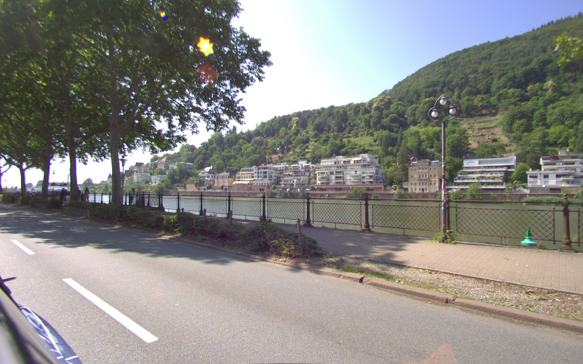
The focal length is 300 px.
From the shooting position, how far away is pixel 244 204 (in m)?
14.3

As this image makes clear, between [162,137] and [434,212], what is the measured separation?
2739cm

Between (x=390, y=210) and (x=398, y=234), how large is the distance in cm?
78

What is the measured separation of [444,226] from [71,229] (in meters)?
13.5

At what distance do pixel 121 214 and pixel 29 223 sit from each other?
13.9ft

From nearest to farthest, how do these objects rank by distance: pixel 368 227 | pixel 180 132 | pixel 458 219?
pixel 458 219, pixel 368 227, pixel 180 132

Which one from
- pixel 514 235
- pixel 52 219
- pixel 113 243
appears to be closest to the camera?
pixel 514 235

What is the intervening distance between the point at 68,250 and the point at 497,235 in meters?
10.8

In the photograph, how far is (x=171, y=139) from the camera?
29.4m

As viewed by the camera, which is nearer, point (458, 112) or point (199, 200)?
point (458, 112)

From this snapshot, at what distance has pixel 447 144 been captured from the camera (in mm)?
8147

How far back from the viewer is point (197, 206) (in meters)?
17.0

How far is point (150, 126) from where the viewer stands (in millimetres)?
30564

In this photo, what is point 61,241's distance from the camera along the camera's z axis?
8734 mm

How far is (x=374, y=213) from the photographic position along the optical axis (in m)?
10.0

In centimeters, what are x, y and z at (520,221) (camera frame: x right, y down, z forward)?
(579, 98, 751)

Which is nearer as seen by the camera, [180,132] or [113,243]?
[113,243]

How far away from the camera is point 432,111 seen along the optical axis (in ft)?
27.1

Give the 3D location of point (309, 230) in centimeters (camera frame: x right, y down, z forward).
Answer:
(82, 176, 1114)

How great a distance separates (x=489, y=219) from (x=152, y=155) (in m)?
32.2

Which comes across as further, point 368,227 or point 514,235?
point 368,227

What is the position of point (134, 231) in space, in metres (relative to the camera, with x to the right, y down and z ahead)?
(-5.80, 1.90, 11.57)

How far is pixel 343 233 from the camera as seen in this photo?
10.1 metres
